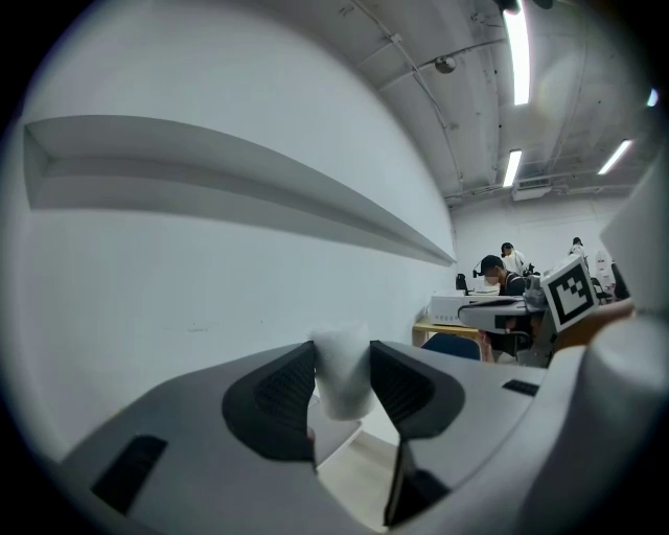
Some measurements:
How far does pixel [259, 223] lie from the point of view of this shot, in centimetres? 44.0 cm
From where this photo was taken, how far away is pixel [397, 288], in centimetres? 105.4 cm
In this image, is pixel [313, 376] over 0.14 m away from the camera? no
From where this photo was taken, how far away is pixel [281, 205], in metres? 0.493 m
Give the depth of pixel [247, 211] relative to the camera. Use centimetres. 41.3 cm
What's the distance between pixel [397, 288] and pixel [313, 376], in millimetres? 1063 mm
